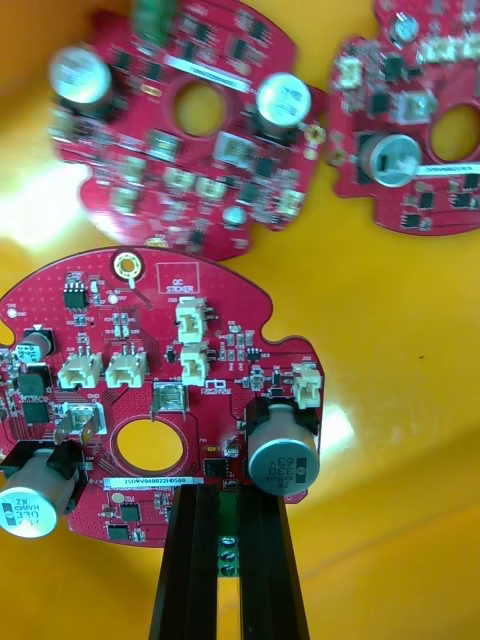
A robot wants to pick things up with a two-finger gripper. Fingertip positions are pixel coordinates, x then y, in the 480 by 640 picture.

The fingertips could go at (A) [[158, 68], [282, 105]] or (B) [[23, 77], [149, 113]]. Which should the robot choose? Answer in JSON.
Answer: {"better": "B", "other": "misses"}

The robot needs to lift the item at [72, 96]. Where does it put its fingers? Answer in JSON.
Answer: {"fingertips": [[62, 31], [97, 150]]}

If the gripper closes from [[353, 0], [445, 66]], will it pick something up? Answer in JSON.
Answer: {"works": false, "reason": "misses"}

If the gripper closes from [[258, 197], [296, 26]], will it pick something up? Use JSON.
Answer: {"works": true}

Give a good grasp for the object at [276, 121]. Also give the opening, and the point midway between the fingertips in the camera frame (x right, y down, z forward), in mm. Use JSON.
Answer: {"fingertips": [[227, 85], [325, 142]], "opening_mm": 38, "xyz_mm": [16, -68, 134]}

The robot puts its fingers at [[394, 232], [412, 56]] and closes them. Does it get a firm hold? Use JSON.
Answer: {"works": true}

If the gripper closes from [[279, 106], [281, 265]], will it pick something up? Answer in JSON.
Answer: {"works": false, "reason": "misses"}

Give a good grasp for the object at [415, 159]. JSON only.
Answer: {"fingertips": [[355, 205], [413, 97]]}

